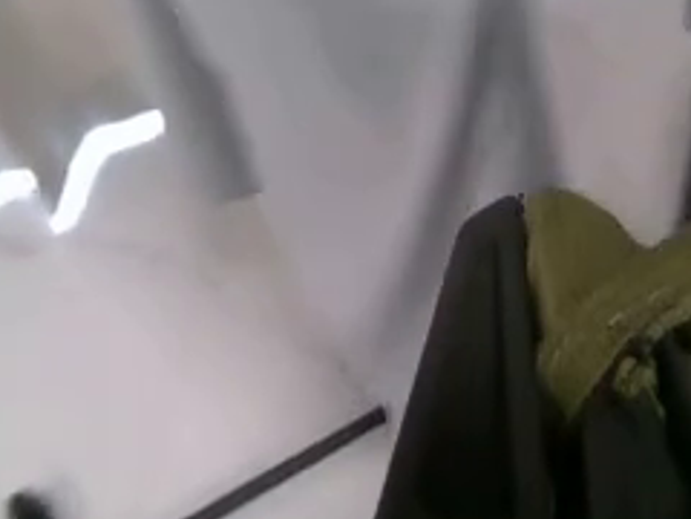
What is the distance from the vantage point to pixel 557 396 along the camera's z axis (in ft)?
0.424

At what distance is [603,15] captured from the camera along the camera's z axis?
1.411 meters

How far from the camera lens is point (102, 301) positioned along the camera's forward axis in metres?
1.220

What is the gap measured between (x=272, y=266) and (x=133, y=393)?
22.7cm

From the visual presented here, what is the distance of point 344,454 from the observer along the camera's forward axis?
1.044 metres

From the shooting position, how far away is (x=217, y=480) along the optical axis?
1.053 m

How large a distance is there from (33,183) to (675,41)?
3.047 ft

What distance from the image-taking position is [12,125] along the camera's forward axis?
4.042 ft

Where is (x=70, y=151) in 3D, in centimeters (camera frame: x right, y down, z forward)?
(-36.5, -14.5, 130.4)

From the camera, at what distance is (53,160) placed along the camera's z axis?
4.257ft

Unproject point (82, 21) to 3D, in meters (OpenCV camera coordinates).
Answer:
(-0.323, -0.296, 1.204)

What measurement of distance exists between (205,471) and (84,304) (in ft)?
0.965

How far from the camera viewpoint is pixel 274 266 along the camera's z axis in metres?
1.208

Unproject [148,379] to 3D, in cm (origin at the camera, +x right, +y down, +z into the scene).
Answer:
(-23.0, 14.1, 114.2)

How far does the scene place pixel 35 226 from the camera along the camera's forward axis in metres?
1.297
